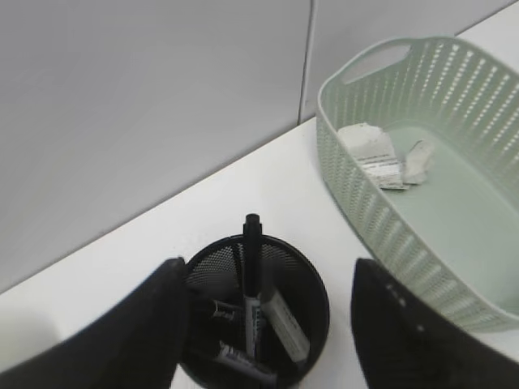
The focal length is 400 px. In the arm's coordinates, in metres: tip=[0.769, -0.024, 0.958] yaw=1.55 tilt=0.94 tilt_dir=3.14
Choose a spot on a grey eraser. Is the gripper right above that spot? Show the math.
Grey eraser: at (285, 325)
Going straight down, the gripper lands at: (268, 354)
Offset right in the image ≈ 0.009 m
Offset up in the image ≈ 0.012 m
Image right, in the arm's axes = (cos(yaw), sin(yaw)) = (cos(1.55), sin(1.55)) = (0.021, 1.000)
Image up, in the arm's axes = (-sin(yaw), cos(yaw)) = (-1.000, 0.021)
Move = offset right × image right + offset up × image up = 0.009 × (0.021, 1.000) + 0.012 × (-1.000, 0.021) = (-0.012, 0.009) m
New position = tip + move = (0.769, -0.024) + (-0.012, 0.009) = (0.757, -0.015) m
Distance to move = √((-0.012)² + 0.009²) = 0.015 m
Lined up (within 0.02 m)? 0.015 < 0.02, so yes
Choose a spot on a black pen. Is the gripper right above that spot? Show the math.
Black pen: at (250, 275)
Going straight down, the gripper lands at: (268, 354)
Offset right in the image ≈ -0.010 m
Offset up in the image ≈ 0.038 m
Image right, in the arm's axes = (cos(yaw), sin(yaw)) = (cos(1.55), sin(1.55)) = (0.021, 1.000)
Image up, in the arm's axes = (-sin(yaw), cos(yaw)) = (-1.000, 0.021)
Move = offset right × image right + offset up × image up = -0.010 × (0.021, 1.000) + 0.038 × (-1.000, 0.021) = (-0.038, -0.009) m
New position = tip + move = (0.769, -0.024) + (-0.038, -0.009) = (0.731, -0.033) m
Distance to move = √((-0.038)² + (-0.009)²) = 0.039 m
Lined up (within 0.02 m)? 0.039 ≥ 0.02, so no
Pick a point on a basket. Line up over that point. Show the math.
Basket: at (453, 251)
Going straight down, the gripper lands at: (268, 354)
Offset right in the image ≈ 0.147 m
Offset up in the image ≈ 0.092 m
Image right, in the arm's axes = (cos(yaw), sin(yaw)) = (cos(1.55), sin(1.55)) = (0.021, 1.000)
Image up, in the arm's axes = (-sin(yaw), cos(yaw)) = (-1.000, 0.021)
Move = offset right × image right + offset up × image up = 0.147 × (0.021, 1.000) + 0.092 × (-1.000, 0.021) = (-0.089, 0.149) m
New position = tip + move = (0.769, -0.024) + (-0.089, 0.149) = (0.680, 0.125) m
Distance to move = √((-0.089)² + 0.149²) = 0.174 m
Lined up before the move (within 0.02 m)? 0.174 ≥ 0.02, so no
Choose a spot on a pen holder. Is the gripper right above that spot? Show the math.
Pen holder: at (312, 279)
Going straight down, the gripper lands at: (268, 354)
Offset right in the image ≈ 0.023 m
Offset up in the image ≈ 0.035 m
Image right, in the arm's axes = (cos(yaw), sin(yaw)) = (cos(1.55), sin(1.55)) = (0.021, 1.000)
Image up, in the arm's axes = (-sin(yaw), cos(yaw)) = (-1.000, 0.021)
Move = offset right × image right + offset up × image up = 0.023 × (0.021, 1.000) + 0.035 × (-1.000, 0.021) = (-0.035, 0.024) m
New position = tip + move = (0.769, -0.024) + (-0.035, 0.024) = (0.734, 0.000) m
Distance to move = √((-0.035)² + 0.024²) = 0.042 m
Lined up (within 0.02 m)? 0.042 ≥ 0.02, so no
